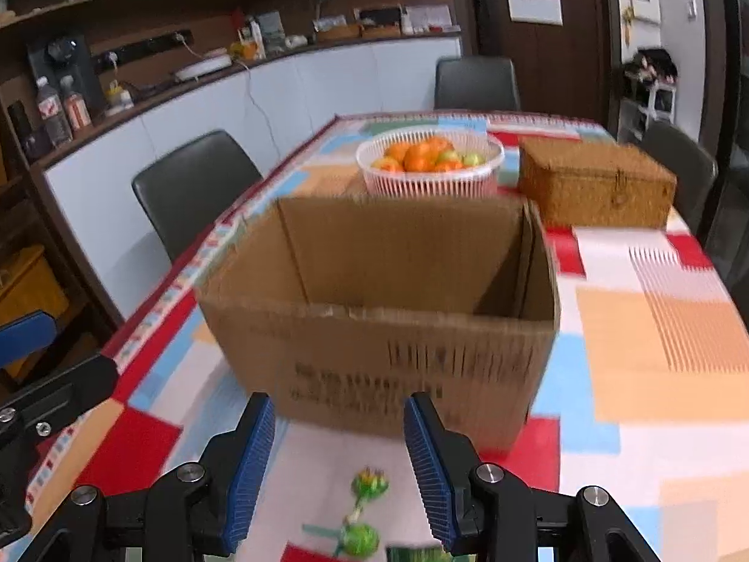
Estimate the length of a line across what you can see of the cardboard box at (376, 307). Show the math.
True span ≈ 19.4 cm
Edge pixels: (374, 433), (379, 197)
Span in the image = √((379 − 374)² + (433 − 197)²) = 236 px
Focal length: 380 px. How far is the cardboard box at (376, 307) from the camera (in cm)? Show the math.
Depth = focal length × true span ÷ span in the image = 380 × 19.4 ÷ 236 = 31.2 cm
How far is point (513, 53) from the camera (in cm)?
170.7
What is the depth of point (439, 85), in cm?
141.7
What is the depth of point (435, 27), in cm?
156.6
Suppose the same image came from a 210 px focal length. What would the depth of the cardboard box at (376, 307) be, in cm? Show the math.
Depth = focal length × true span ÷ span in the image = 210 × 19.4 ÷ 236 = 17.3 cm
